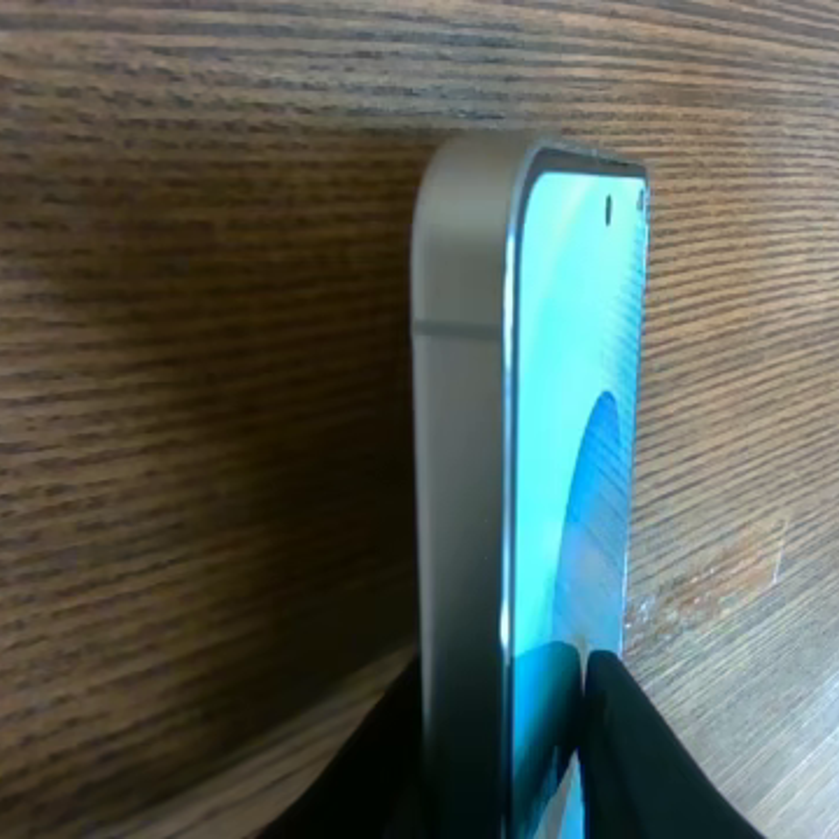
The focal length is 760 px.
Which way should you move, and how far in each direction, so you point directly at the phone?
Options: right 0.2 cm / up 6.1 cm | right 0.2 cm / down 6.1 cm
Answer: right 0.2 cm / up 6.1 cm
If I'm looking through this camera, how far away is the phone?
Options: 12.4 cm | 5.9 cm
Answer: 5.9 cm
